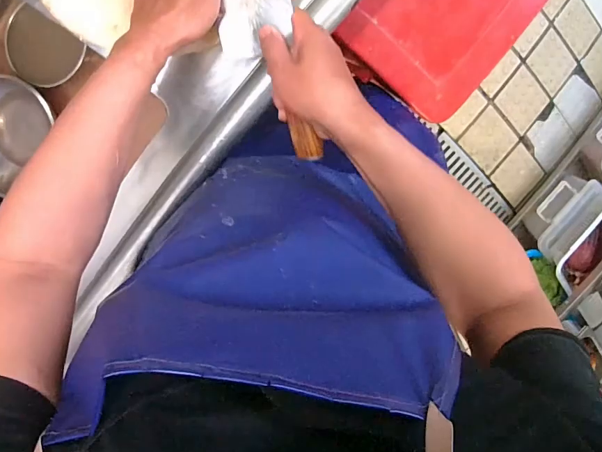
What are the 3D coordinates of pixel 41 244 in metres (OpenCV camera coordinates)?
(-0.192, 0.016, 0.278)

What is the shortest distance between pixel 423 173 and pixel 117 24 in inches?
14.31

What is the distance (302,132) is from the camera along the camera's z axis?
42.7 cm

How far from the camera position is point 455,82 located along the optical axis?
0.808m

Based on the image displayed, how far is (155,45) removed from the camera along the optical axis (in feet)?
1.154

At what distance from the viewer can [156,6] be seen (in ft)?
1.196

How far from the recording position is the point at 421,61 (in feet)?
2.575

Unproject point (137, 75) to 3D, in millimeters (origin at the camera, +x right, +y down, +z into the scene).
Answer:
(-141, -132, 342)

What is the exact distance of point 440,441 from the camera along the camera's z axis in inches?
6.39

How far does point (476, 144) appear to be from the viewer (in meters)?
1.425

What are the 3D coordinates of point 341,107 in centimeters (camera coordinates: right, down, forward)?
(3.8, -10.3, 36.8)

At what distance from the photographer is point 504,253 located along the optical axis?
0.341 meters

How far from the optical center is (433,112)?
2.720 feet
